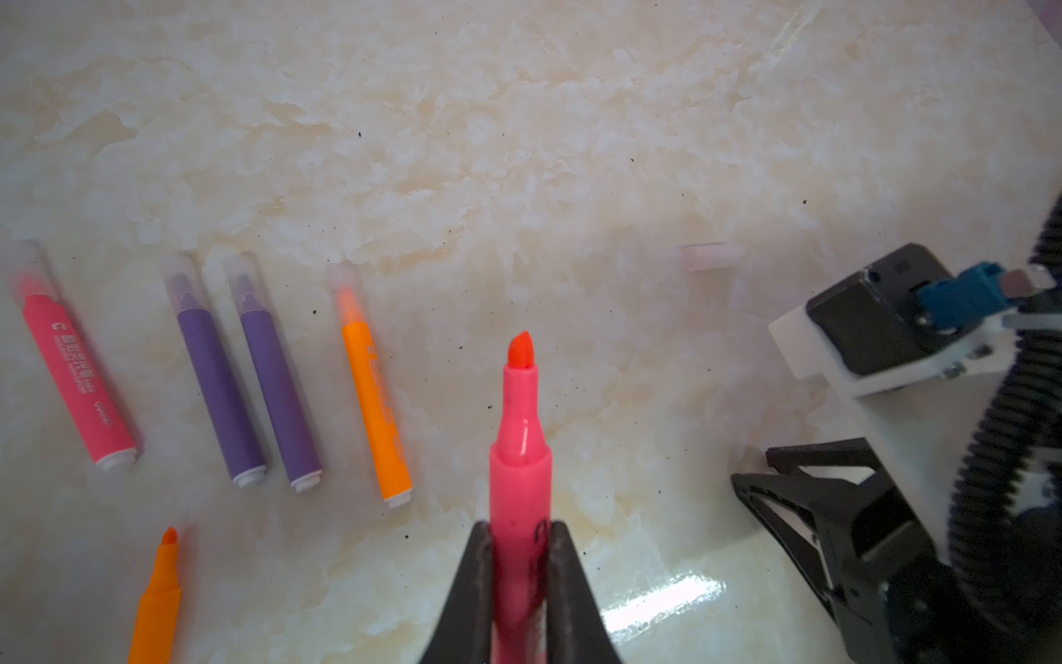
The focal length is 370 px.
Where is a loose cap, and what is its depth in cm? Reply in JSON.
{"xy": [712, 256], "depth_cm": 26.2}
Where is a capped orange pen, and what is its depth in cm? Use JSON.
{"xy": [376, 408], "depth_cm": 20.4}
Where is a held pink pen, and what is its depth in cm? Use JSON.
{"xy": [520, 437], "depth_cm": 8.2}
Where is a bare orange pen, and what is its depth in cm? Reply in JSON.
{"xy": [158, 598], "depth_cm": 17.5}
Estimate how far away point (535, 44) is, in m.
0.302
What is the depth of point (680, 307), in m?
0.253
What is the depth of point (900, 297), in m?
0.119
